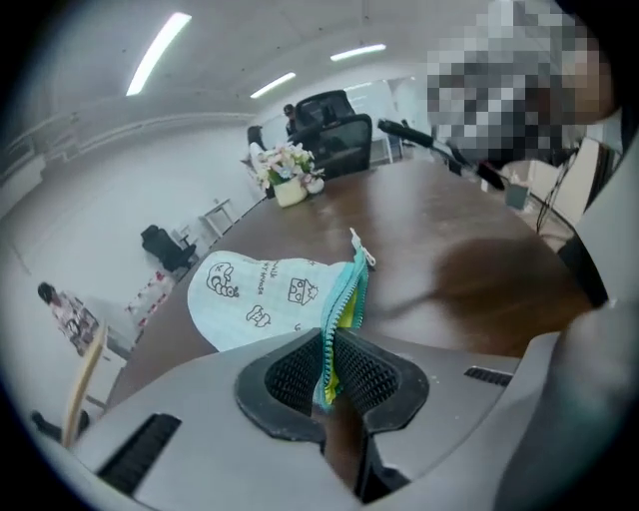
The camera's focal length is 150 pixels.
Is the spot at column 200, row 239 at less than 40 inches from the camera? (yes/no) No.
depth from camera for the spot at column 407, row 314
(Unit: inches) Looks like 4.8 inches.
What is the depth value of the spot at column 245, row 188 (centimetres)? It's about 394.4 centimetres away.
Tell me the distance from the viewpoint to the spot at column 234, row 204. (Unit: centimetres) I'd say 355.9 centimetres.
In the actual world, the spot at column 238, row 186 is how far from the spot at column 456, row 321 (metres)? They're about 4.854 metres apart.
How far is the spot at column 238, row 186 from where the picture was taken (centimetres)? It's about 371.2 centimetres away.
